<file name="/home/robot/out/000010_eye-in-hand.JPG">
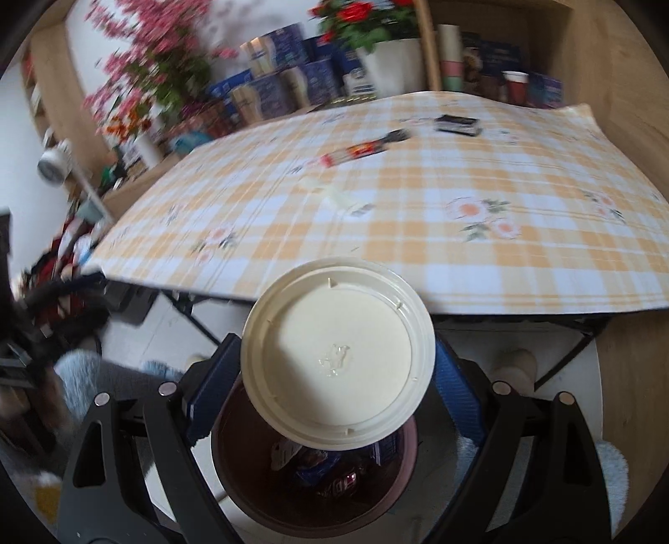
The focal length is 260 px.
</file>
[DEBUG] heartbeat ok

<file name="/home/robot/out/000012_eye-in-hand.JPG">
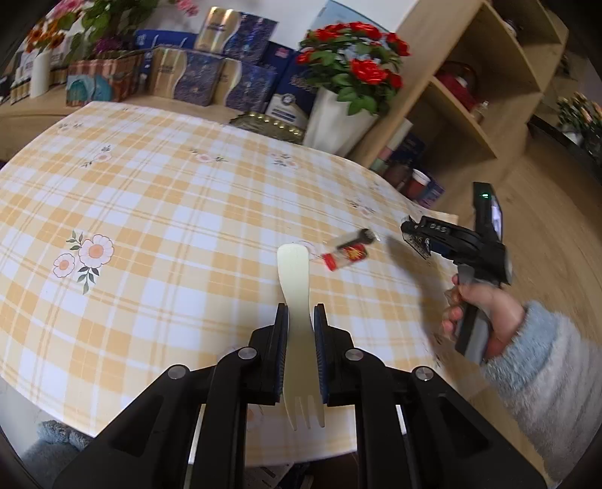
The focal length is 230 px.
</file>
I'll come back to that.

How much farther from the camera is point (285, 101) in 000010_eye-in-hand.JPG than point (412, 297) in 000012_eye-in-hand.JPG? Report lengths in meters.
0.415
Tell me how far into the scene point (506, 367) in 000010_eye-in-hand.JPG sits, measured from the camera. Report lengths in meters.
0.458
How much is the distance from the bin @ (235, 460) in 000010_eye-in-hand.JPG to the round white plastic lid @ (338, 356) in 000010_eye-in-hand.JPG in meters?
0.305
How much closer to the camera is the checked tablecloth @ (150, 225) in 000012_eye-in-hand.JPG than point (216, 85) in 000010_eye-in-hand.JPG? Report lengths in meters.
0.605
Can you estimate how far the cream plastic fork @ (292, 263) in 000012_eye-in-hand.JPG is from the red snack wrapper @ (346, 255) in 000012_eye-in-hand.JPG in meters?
0.164
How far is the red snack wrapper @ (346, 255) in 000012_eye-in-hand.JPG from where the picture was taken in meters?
0.303
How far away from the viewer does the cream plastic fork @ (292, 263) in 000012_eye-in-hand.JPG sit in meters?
0.154
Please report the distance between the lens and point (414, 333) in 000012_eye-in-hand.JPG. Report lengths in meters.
0.280
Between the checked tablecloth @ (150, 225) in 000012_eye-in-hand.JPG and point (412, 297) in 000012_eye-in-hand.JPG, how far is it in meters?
0.373
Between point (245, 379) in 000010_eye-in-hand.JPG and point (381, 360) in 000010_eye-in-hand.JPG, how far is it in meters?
0.063
